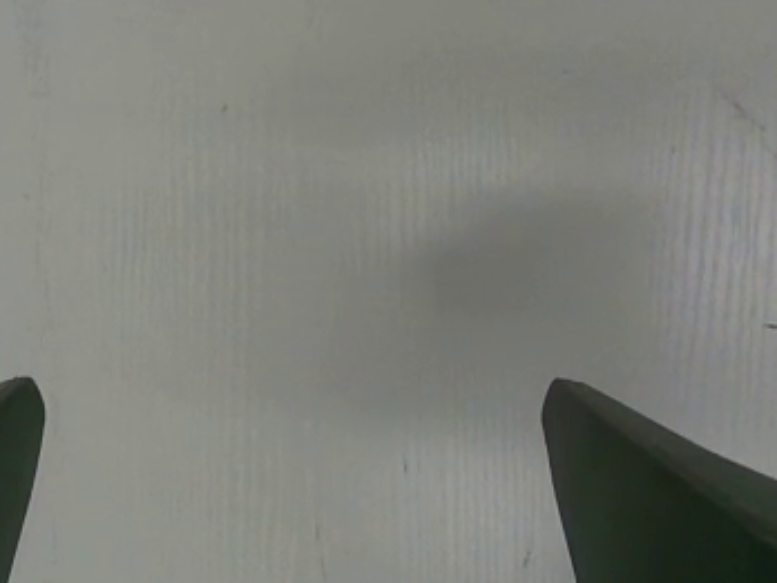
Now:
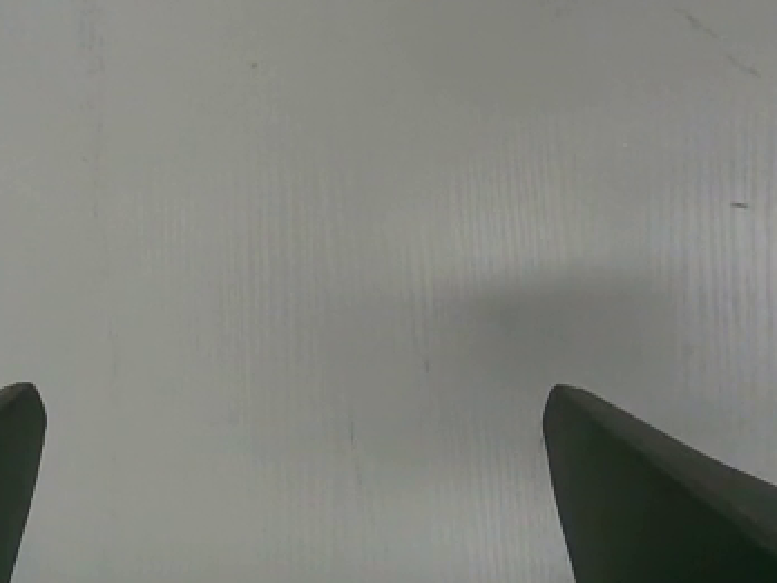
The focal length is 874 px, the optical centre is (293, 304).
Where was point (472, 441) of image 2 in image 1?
[447, 550]
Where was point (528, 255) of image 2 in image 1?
[523, 356]
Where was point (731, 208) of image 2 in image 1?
[757, 327]
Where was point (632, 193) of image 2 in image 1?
[647, 298]
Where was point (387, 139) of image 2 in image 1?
[371, 209]
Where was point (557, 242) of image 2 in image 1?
[557, 344]
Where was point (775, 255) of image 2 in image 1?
out of view
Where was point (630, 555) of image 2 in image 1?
on the gripper
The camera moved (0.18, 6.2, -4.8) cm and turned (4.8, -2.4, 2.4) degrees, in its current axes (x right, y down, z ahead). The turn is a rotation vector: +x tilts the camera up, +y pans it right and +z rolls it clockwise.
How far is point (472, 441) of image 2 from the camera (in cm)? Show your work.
In image 1: (447, 550)
Lens distortion: small
Without the rotation = (447, 550) rotated by (-4.8, 2.4, -2.4) degrees = (502, 626)
Shift in y = 626 - 441 = 185 px
Pixels from centre = 626 - 304 = 322 px
Depth = (focal length * move down - pixels from centre * move ahead) / shift = (874 * 6.2 - 322 * (-4.8)) / 185 = (5418.8 - (-1545.6)) / 185 = 6964.4 / 185 = 37.6 cm
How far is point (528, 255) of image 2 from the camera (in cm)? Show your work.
In image 1: (523, 356)
Lens distortion: small
Without the rotation = (523, 356) rotated by (-4.8, 2.4, -2.4) degrees = (568, 420)
Shift in y = 420 - 255 = 165 px
Pixels from centre = 420 - 304 = 116 px
Depth = (focal length * move down - pixels from centre * move ahead) / shift = (874 * 6.2 - 116 * (-4.8)) / 165 = (5418.8 - (-556.8)) / 165 = 5975.6 / 165 = 36.2 cm
